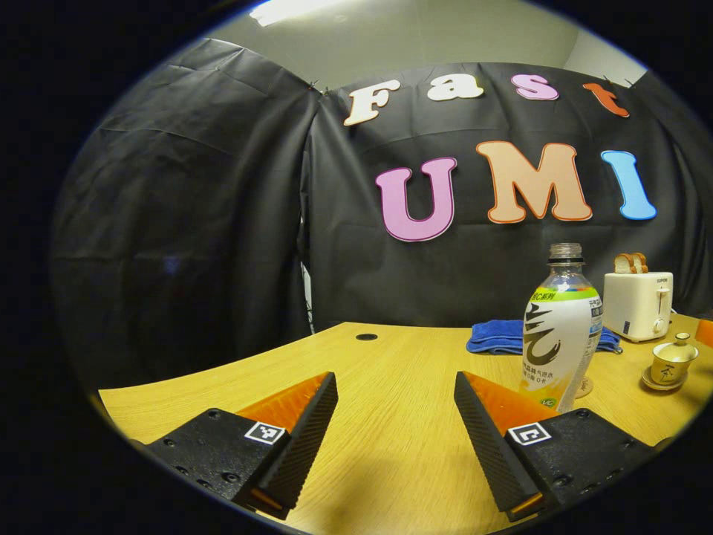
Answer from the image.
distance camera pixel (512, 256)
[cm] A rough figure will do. About 62 centimetres.
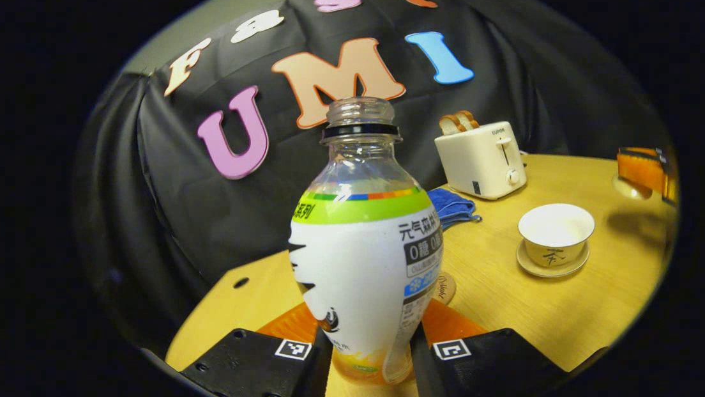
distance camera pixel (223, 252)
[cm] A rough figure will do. About 65 centimetres.
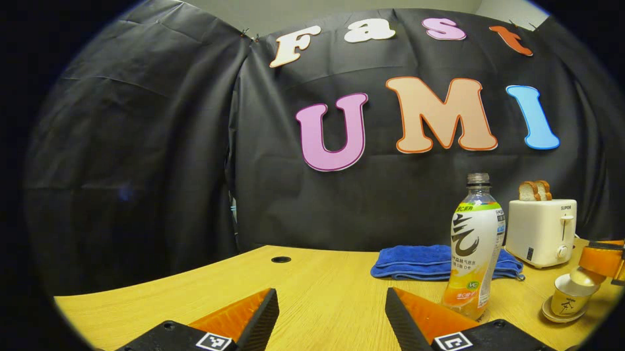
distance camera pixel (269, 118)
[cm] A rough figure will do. About 89 centimetres.
